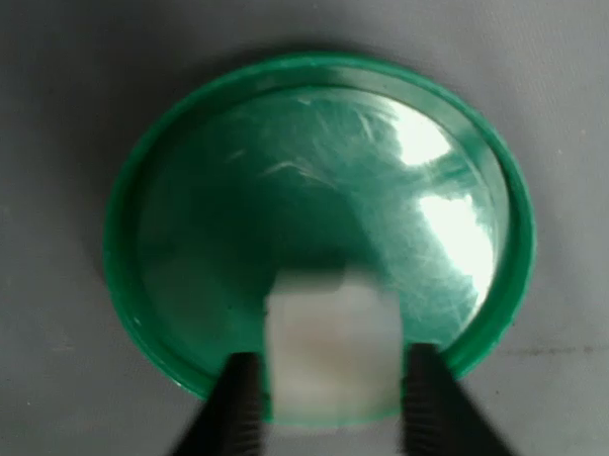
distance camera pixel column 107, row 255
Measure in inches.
5 inches from the camera.
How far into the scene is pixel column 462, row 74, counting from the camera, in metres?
About 0.13 metres from the camera.
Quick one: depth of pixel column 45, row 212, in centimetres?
Approximately 13 centimetres.
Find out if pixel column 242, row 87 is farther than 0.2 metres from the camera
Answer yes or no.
no
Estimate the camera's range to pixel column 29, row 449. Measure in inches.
The depth is 6 inches.
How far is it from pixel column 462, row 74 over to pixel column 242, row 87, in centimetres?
My estimate is 4 centimetres.
